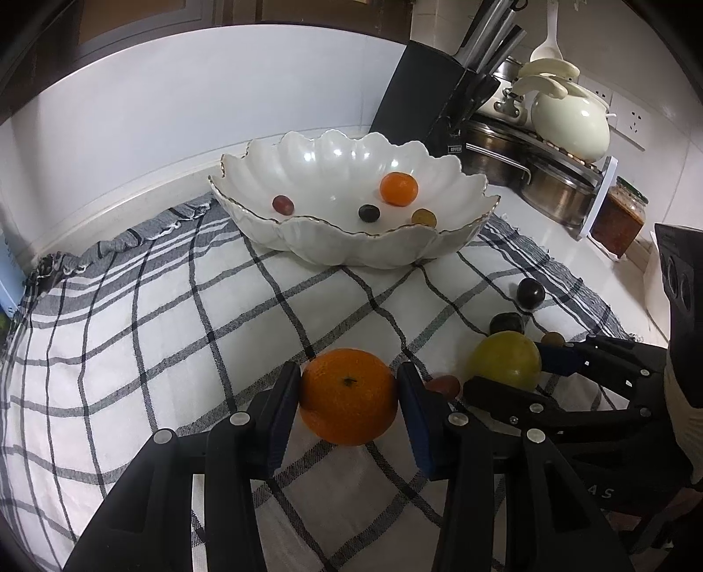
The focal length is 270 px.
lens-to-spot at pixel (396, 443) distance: 13.1 centimeters
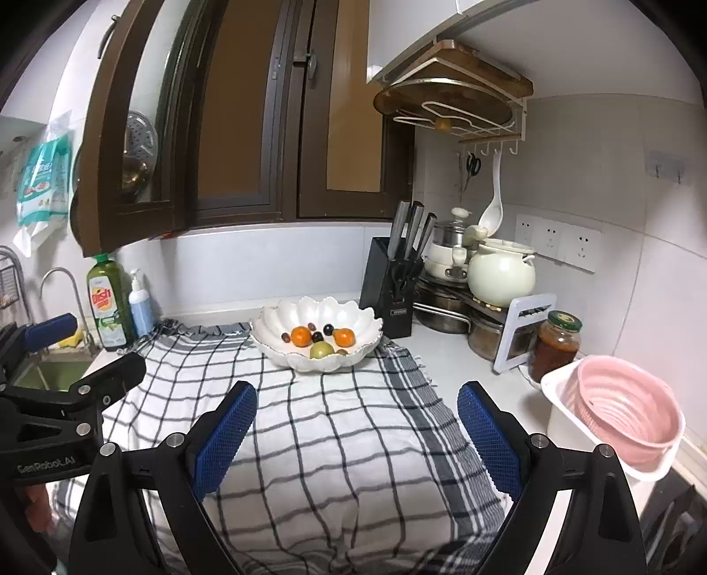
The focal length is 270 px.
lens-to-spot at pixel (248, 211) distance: 73.1 centimeters
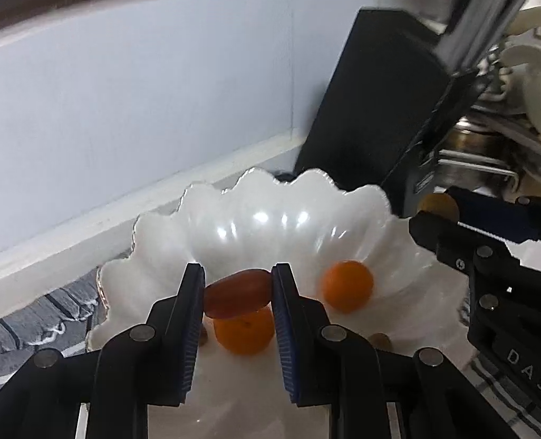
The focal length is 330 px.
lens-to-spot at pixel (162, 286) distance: 26.8 centimeters
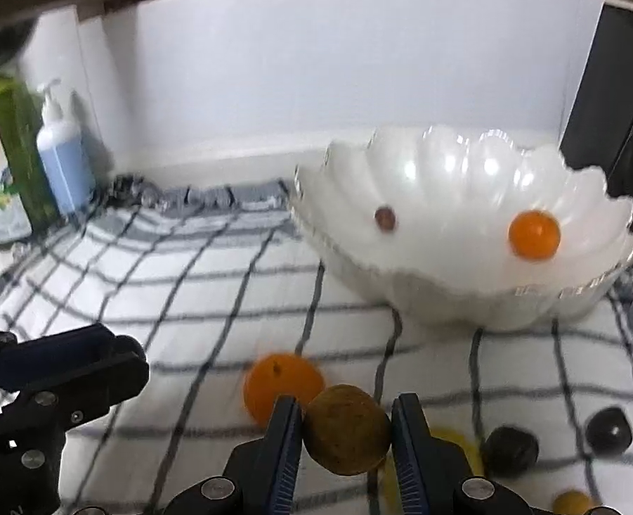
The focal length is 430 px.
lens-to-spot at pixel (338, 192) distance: 39.5 centimeters
